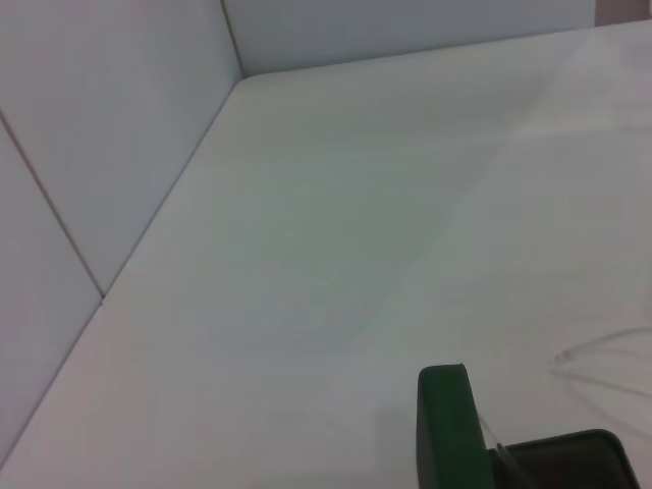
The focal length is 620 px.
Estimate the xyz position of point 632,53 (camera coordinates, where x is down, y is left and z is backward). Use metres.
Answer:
(-0.181, -0.292, -0.584)

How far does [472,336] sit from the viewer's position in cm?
35.4

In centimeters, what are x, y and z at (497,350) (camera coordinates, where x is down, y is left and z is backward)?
(5.7, -9.8, -34.2)

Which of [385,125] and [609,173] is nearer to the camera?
[609,173]

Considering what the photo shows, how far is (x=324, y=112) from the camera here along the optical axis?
2.053 feet

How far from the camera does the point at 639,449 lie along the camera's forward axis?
281 millimetres

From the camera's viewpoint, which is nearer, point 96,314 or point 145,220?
point 96,314

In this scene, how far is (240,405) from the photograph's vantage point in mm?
350

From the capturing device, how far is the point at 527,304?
1.193 feet

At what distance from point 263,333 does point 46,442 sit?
13.8cm

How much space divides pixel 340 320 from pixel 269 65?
0.45 metres

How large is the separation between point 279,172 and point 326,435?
28.2 cm

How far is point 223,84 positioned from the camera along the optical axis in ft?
2.31

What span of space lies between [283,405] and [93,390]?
12.5cm

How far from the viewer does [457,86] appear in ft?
2.00

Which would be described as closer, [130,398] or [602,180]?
[130,398]

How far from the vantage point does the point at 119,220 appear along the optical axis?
1.583 ft
